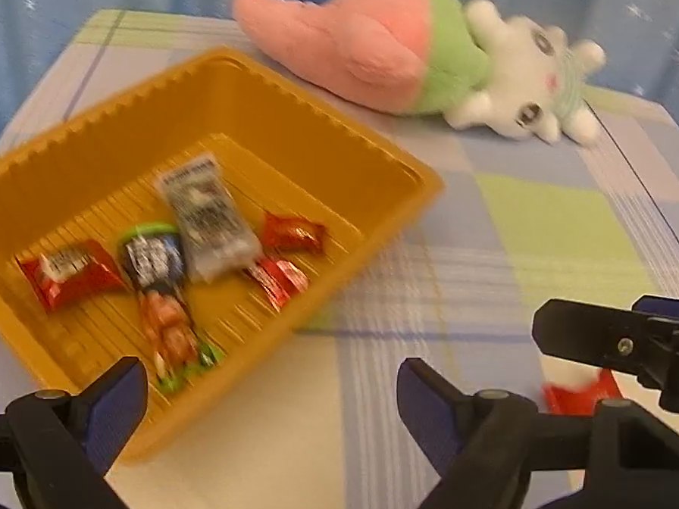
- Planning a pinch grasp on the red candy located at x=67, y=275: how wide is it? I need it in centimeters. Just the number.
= 3
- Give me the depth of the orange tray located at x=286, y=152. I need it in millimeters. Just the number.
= 432
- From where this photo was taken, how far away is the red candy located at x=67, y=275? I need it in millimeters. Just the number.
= 318
